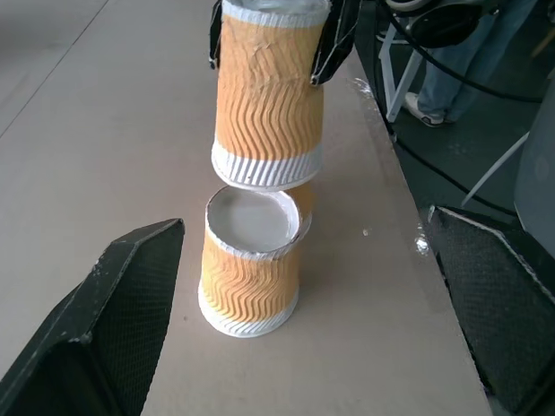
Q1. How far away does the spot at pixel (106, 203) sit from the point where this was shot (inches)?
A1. 12 inches

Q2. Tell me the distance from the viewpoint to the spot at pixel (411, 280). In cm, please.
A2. 27 centimeters

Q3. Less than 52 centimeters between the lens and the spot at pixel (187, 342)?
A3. Yes

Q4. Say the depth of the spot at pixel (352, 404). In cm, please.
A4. 21 centimeters

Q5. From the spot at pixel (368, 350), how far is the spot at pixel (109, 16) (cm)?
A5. 56 centimeters

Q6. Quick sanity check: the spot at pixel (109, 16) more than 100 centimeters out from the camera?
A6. No

